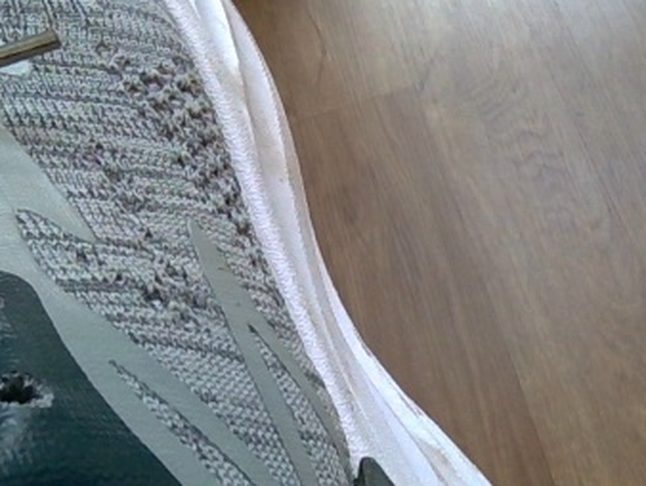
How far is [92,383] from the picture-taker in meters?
0.065

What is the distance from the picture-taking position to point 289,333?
97 mm

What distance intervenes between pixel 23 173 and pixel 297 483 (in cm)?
4.8

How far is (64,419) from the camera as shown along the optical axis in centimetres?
6.0

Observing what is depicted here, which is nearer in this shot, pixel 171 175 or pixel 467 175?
pixel 171 175

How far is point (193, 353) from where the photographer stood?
7.7cm

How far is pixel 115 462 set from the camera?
60mm

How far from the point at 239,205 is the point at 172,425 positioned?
0.168 feet

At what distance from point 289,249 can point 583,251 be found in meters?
0.480

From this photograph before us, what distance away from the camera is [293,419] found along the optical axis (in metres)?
0.080

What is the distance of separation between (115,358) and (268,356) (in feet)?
0.069

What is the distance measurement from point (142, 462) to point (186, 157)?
0.057 meters

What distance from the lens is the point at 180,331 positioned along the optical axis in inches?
3.10

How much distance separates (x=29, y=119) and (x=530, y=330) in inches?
19.50

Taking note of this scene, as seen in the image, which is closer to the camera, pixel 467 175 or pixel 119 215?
pixel 119 215

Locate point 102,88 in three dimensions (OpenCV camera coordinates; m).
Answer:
(-0.031, -0.022, 0.109)

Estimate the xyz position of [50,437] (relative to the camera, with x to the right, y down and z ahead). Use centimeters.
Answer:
(-2.2, 1.5, 5.8)

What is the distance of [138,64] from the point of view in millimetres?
117

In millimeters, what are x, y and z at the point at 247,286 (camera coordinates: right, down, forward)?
(-10, 6, 97)

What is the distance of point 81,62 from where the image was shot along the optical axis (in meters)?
0.110
